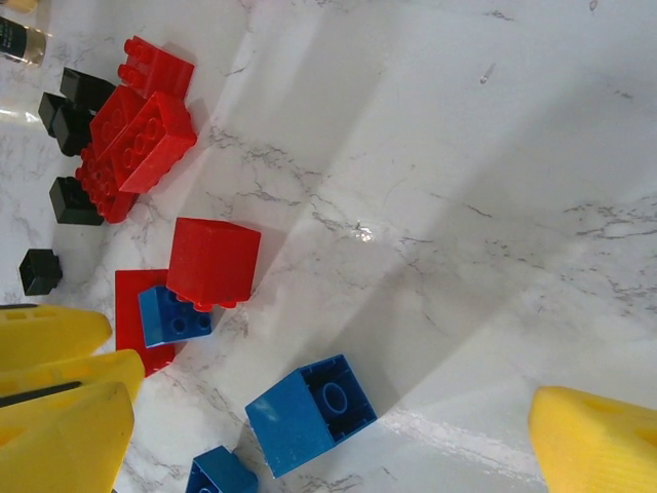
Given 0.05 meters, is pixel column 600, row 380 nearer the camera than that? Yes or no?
no
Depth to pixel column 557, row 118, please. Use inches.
5.2
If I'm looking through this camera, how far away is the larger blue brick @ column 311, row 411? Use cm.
15.3
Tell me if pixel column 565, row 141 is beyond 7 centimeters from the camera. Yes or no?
yes
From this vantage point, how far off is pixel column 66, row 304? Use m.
0.367
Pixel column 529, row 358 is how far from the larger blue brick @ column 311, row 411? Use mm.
80
